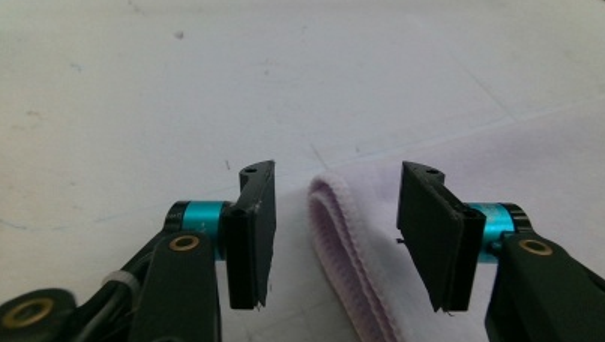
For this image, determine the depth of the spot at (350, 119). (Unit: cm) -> 18.0 centimeters.
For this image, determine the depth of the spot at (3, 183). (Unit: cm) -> 12.2 centimeters.
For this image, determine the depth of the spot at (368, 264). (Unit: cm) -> 9.1 centimeters.
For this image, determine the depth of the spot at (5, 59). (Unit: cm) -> 15.8 centimeters.
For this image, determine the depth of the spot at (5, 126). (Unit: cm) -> 13.6 centimeters.
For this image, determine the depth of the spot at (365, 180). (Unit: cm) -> 14.5 centimeters.
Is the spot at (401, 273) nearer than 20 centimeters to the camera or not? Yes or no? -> Yes.
